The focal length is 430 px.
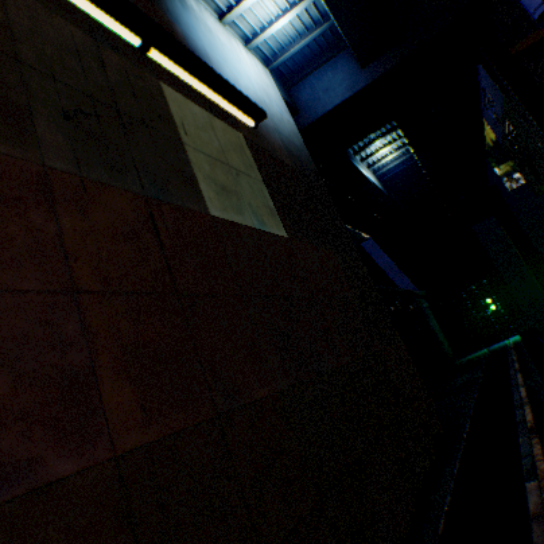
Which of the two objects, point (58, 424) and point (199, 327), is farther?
point (199, 327)

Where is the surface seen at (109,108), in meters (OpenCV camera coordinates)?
(-2.36, -2.40, 6.14)

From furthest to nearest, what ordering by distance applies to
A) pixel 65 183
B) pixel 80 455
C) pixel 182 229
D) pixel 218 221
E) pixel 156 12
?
pixel 156 12 > pixel 218 221 > pixel 182 229 > pixel 65 183 > pixel 80 455

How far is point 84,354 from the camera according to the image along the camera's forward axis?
400cm

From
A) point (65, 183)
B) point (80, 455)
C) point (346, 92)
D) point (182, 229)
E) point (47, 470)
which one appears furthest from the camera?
point (346, 92)

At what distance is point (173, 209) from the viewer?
6.32 m

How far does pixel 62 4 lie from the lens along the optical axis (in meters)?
6.34

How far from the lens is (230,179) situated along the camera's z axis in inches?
341

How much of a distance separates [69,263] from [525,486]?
810 cm

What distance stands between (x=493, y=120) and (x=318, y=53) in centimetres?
2278

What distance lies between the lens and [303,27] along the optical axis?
643 inches

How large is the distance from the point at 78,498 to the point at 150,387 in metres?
1.20

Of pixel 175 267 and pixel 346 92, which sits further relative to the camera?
pixel 346 92

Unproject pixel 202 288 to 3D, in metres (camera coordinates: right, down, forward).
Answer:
(-0.96, 0.20, 6.04)

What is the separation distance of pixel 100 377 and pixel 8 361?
2.68 ft

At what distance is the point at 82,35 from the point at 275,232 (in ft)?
16.5

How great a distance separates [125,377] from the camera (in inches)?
168

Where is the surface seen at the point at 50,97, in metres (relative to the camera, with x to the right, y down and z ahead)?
(-2.71, -2.15, 5.16)

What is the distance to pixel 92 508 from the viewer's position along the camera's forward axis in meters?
3.48

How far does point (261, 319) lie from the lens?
23.1 ft

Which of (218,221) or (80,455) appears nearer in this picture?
(80,455)

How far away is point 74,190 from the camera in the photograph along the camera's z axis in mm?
4805

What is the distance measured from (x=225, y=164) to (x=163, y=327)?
4728 millimetres
